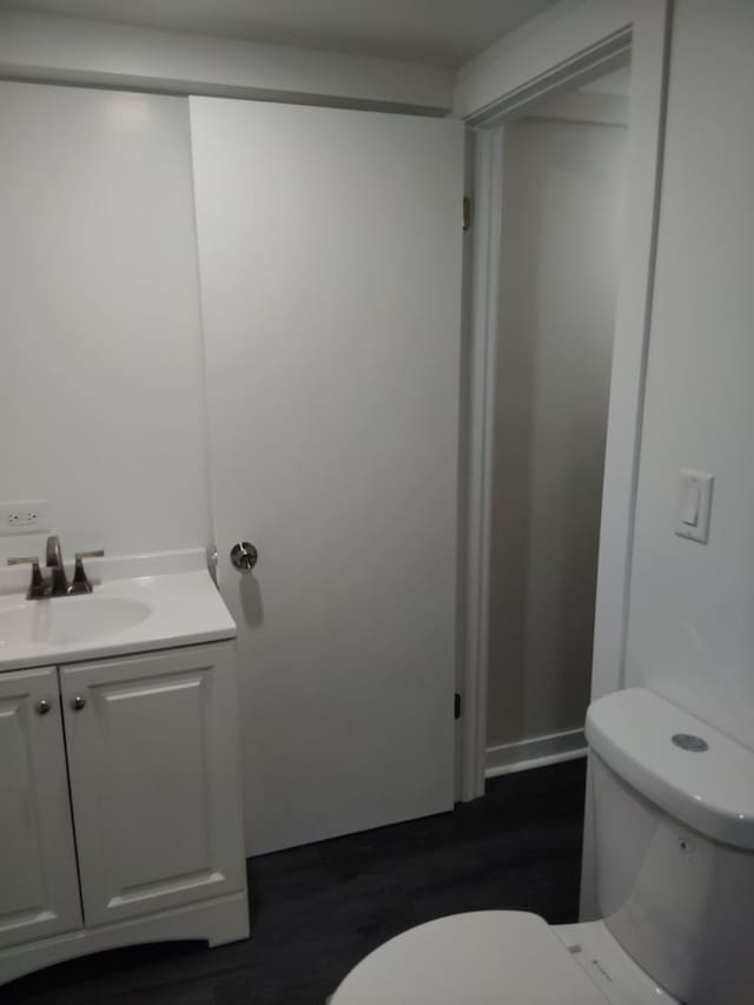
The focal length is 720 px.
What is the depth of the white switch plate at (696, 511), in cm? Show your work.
Opposite edges: (697, 471), (690, 540)
True span ~ 12.4 cm
Span in pixels = sqrt((697 - 690)**2 + (540 - 471)**2) = 69 px
Depth = focal length * true span / span in pixels = 720 * 12.4 / 69 = 129.4 cm
